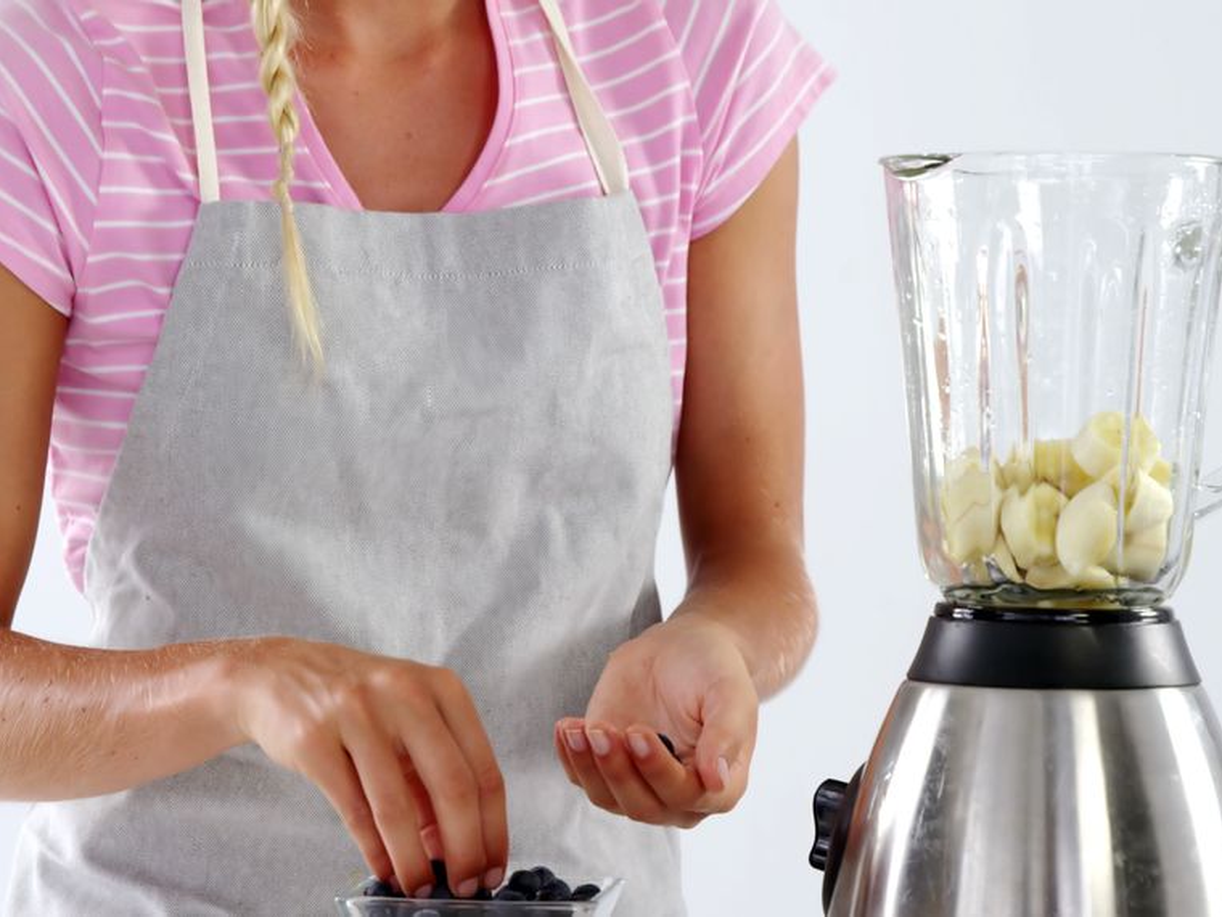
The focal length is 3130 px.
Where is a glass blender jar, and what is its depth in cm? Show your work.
Location: (1074, 369)
Endpoints: (1070, 153), (1074, 605)
Apparent size = √((1074 − 1070)² + (605 − 153)²) = 452 px
Real size ≈ 21.0 cm
Depth = focal length × real size ÷ apparent size = 3130 × 21.0 ÷ 452 = 145.4 cm
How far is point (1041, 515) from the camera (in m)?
1.409
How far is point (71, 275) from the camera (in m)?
1.746
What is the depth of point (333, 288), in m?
1.779
